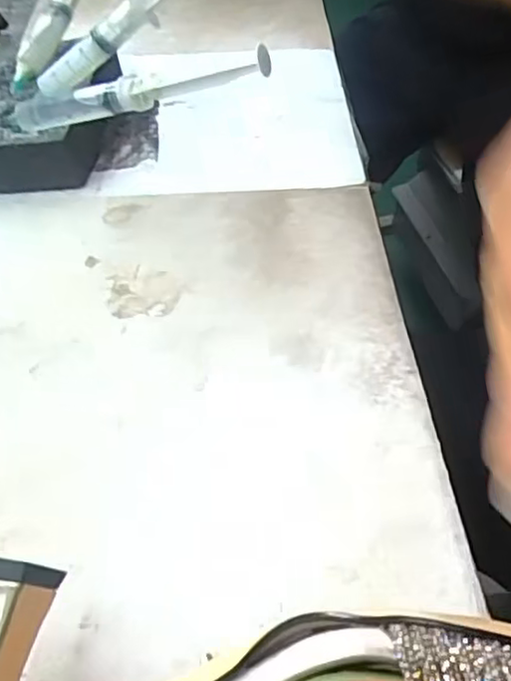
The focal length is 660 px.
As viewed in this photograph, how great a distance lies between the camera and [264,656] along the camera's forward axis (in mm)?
156

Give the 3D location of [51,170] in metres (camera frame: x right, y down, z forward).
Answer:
(-0.119, -0.100, 0.398)

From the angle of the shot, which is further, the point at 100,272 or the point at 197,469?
the point at 100,272

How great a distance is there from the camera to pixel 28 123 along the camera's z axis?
39.3 cm

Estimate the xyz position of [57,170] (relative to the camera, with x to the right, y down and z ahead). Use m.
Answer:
(-0.116, -0.100, 0.399)

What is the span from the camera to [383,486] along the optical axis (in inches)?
10.12

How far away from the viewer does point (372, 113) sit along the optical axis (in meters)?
0.811

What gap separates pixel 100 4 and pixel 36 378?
0.395m

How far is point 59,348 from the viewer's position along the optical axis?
32.1 cm

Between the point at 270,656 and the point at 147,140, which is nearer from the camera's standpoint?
the point at 270,656

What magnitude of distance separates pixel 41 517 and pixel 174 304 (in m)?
0.117

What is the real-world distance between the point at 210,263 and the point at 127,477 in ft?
0.409

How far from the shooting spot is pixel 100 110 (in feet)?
1.215

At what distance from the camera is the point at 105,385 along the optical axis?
0.996 ft

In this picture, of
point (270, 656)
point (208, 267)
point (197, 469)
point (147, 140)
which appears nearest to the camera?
point (270, 656)

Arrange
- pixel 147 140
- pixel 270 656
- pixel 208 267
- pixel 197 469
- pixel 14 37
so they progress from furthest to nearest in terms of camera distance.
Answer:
pixel 14 37 > pixel 147 140 > pixel 208 267 > pixel 197 469 > pixel 270 656

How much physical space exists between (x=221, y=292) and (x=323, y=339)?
6.1cm

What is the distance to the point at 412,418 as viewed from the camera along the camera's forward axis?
27.6cm

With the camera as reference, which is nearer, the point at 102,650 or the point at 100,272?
the point at 102,650

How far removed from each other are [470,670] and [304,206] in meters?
0.275

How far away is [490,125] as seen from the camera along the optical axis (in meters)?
0.841

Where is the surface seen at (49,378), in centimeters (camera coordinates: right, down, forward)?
(-9.3, 1.7, 31.0)
